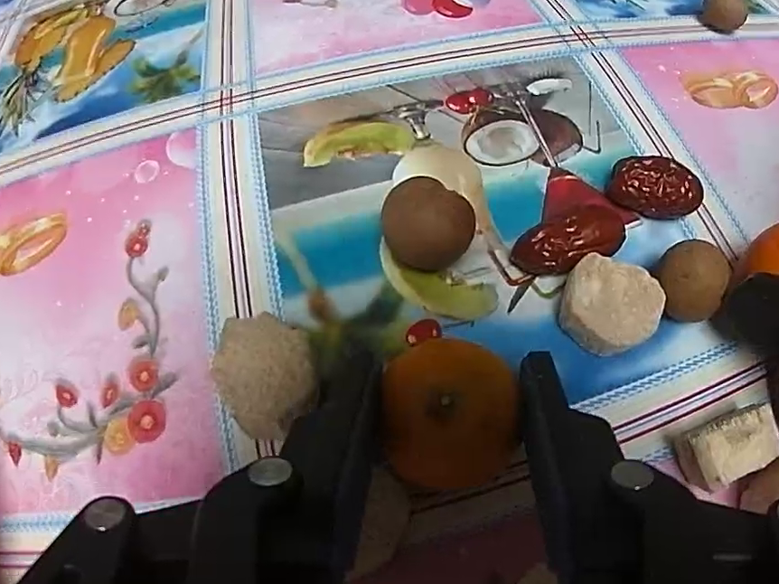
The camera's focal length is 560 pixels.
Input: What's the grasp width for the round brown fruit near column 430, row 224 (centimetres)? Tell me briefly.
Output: The width of the round brown fruit near column 430, row 224 is 2.5 cm.
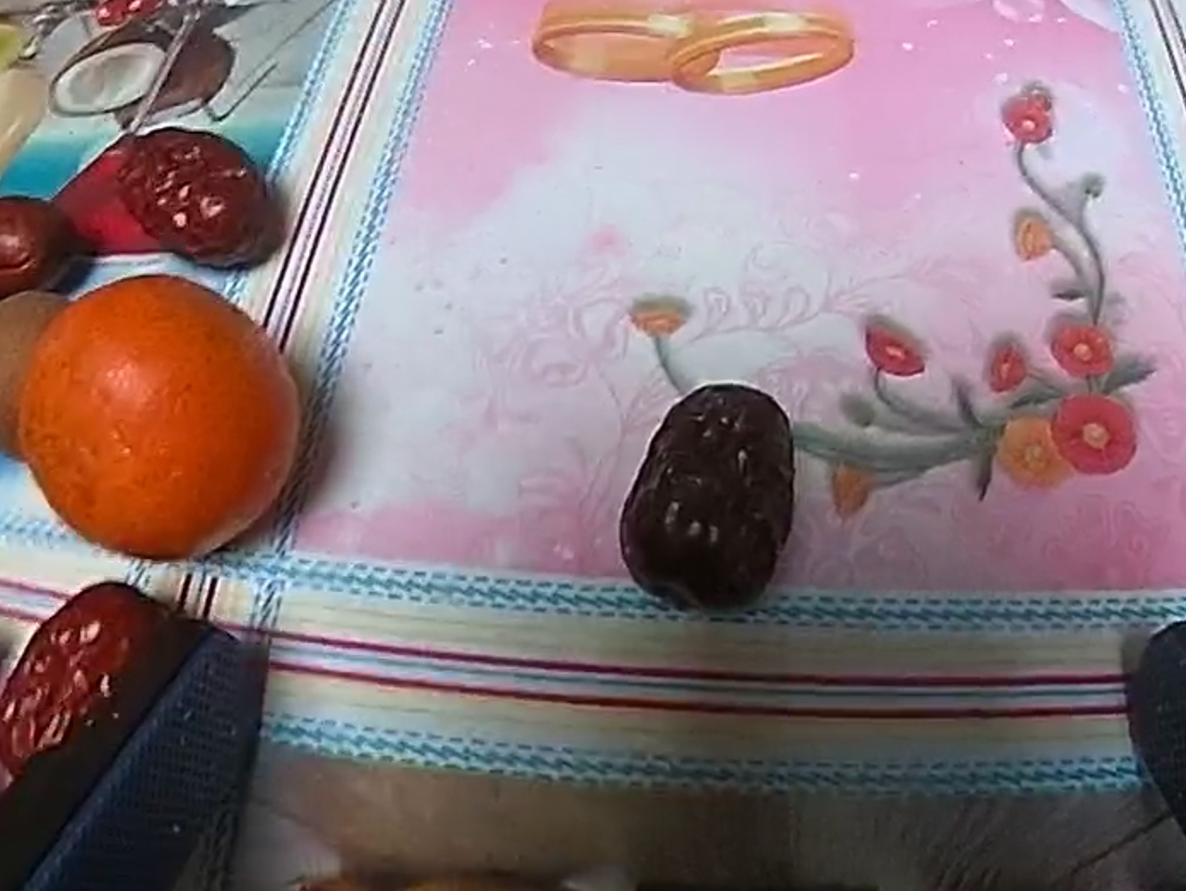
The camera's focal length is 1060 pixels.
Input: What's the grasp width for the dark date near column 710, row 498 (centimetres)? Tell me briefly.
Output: The width of the dark date near column 710, row 498 is 1.8 cm.
